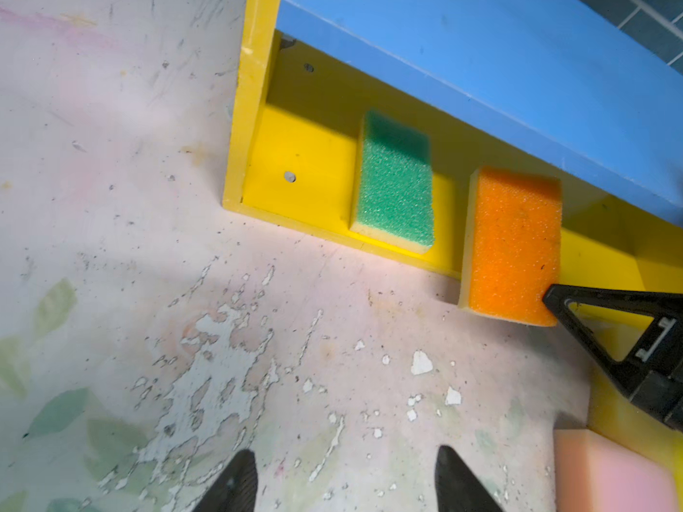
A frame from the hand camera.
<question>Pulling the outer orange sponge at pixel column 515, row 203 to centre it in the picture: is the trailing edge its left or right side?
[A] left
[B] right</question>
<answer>B</answer>
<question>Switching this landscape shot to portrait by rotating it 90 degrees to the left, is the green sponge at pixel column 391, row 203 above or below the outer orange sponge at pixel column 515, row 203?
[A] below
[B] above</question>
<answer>A</answer>
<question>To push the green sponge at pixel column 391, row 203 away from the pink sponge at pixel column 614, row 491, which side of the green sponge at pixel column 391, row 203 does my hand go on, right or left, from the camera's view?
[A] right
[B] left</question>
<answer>A</answer>
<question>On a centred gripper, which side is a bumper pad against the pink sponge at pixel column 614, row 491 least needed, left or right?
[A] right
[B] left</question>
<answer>B</answer>
